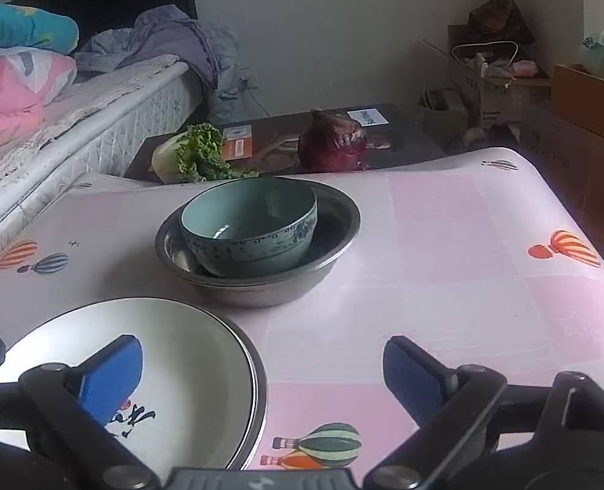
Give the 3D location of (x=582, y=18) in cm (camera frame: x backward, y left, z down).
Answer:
(-112.3, -90.2, -69.8)

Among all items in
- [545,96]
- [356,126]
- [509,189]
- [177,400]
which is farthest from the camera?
[545,96]

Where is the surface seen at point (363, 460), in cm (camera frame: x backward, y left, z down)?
(-23.6, -3.6, 12.0)

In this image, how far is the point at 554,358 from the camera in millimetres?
275

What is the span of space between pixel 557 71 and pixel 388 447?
3.115ft

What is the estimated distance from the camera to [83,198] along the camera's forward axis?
1.904ft

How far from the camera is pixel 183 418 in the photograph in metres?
0.255

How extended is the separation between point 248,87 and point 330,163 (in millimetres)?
1385

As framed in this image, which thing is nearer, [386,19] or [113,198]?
[113,198]

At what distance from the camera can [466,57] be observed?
1592 millimetres

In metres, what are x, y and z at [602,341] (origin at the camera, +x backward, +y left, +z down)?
(-0.278, -0.220, 0.070)

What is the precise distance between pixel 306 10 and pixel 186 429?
1802mm

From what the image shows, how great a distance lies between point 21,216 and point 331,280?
1.865 ft

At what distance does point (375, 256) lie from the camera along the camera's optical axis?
40.3 cm

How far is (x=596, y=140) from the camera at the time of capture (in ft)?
2.664

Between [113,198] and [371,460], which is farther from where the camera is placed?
[113,198]

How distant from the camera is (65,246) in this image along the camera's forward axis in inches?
18.66

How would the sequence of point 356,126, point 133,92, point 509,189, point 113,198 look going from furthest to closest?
point 133,92
point 356,126
point 113,198
point 509,189

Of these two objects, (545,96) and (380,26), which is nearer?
(545,96)

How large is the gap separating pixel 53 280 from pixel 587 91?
1.005 metres

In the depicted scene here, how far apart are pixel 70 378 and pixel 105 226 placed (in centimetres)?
45.7

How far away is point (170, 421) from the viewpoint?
254 mm

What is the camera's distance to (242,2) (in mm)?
1688
